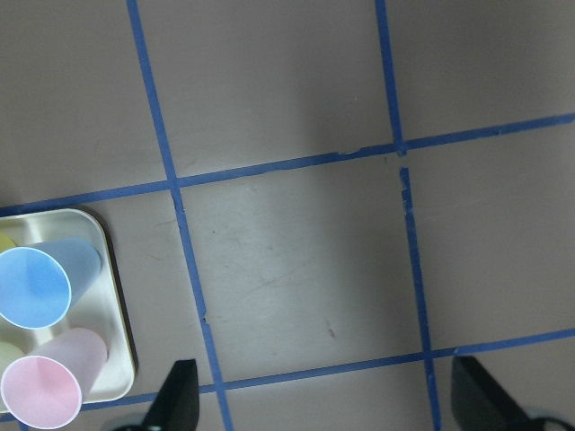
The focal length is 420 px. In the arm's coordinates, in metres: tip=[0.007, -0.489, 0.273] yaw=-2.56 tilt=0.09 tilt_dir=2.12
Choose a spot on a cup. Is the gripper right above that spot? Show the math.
Cup: at (45, 276)
Spot straight below the gripper: (302, 219)
Gap right in the image ≈ -0.244 m
Gap up in the image ≈ -0.041 m
Image right, in the arm's axes = (cos(yaw), sin(yaw)) = (cos(-2.56), sin(-2.56)) = (-0.836, -0.549)
Image up, in the arm's axes = (-sin(yaw), cos(yaw)) = (0.549, -0.836)
Move = gap right × image right + gap up × image up = -0.244 × (-0.836, -0.549) + (-0.041) × (0.549, -0.836) = (0.181, 0.168) m
Target = tip + move = (0.007, -0.489) + (0.181, 0.168) = (0.188, -0.321) m
Length of the move = √(0.181² + 0.168²) = 0.247 m
Lined up (within 0.02 m)? 0.247 ≥ 0.02, so no
